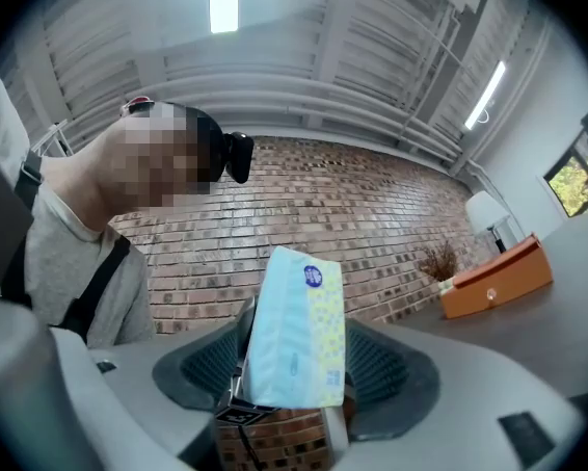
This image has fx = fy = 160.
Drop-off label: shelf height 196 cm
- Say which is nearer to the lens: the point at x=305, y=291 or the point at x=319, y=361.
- the point at x=319, y=361
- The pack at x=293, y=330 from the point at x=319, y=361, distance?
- 2.5cm
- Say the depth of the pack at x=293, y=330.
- 8.6cm
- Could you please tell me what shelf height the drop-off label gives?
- The label gives a shelf height of 196 cm.
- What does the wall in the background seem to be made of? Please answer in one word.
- Brick
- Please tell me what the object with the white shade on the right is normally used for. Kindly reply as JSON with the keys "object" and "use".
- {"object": "lamp", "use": "giving light"}
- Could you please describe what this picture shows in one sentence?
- A gripper's dark jaws are around a light blue and yellow-green soft pack, with a person wearing head-mounted gear on the left, a brick wall behind, and a lamp and an orange-brown bag or box on the right.
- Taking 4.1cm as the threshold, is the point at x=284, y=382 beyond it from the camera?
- yes
